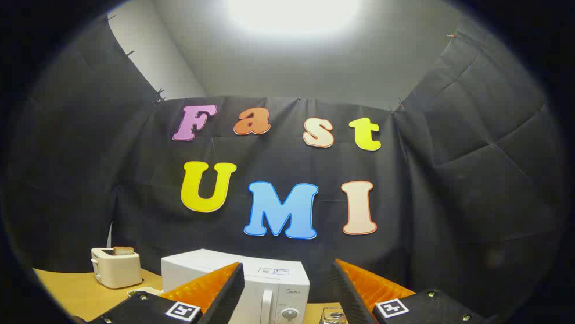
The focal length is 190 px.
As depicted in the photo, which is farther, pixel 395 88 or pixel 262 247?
pixel 395 88

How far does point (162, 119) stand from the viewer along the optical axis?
1.09 metres

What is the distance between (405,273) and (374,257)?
17.9 centimetres

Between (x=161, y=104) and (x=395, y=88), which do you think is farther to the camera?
(x=395, y=88)

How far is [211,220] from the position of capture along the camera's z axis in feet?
2.71

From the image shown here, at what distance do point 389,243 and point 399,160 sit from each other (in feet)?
1.71

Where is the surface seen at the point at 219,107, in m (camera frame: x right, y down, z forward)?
(-0.454, -0.436, 1.187)

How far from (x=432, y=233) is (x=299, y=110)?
3.503ft

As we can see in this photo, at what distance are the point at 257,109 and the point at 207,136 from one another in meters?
0.37

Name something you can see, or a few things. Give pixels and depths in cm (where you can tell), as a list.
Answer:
- metal holder [332, 321]: 31.8 cm
- toaster [115, 266]
- vertical handle [267, 311]: 30.0 cm
- white microwave [252, 291]: 33.2 cm

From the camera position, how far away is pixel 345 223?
0.79 metres

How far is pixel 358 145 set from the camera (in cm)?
102.9

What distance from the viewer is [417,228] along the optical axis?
24.90 inches

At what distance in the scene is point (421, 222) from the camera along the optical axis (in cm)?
62.6

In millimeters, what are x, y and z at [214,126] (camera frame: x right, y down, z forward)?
(-446, -263, 1105)

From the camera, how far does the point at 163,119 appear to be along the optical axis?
43.11 inches

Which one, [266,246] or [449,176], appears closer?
[449,176]

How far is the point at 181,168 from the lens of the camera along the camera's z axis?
3.114 ft
